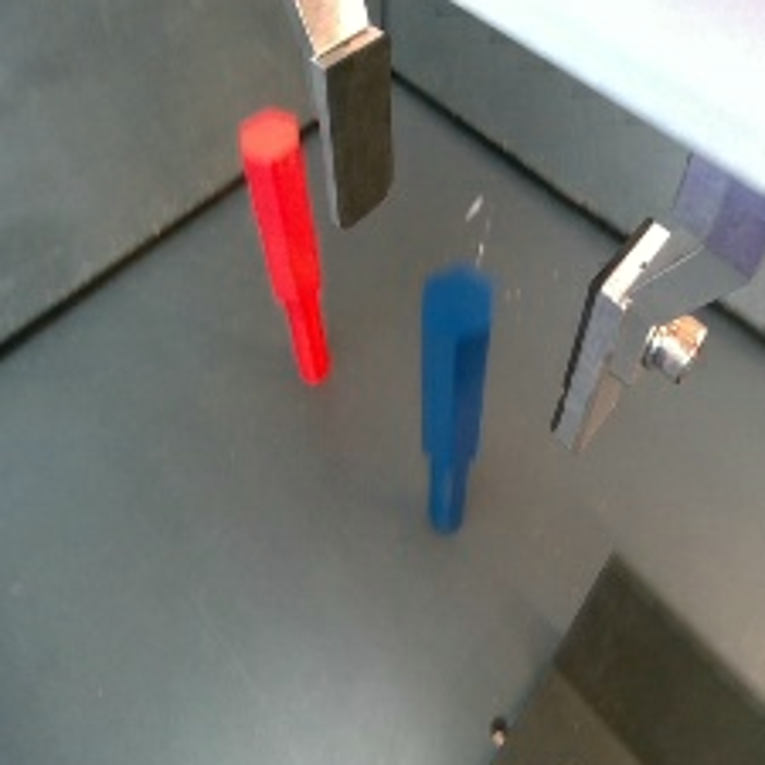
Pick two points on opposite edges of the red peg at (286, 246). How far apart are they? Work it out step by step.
Physical size ≈ 2.0 cm
Opposite edges: (265, 251), (315, 241)
Apparent size = √((315 − 265)² + (251 − 241)²) = 51 px
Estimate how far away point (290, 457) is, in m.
0.247
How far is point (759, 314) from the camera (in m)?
0.271
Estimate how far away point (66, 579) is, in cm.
22.1
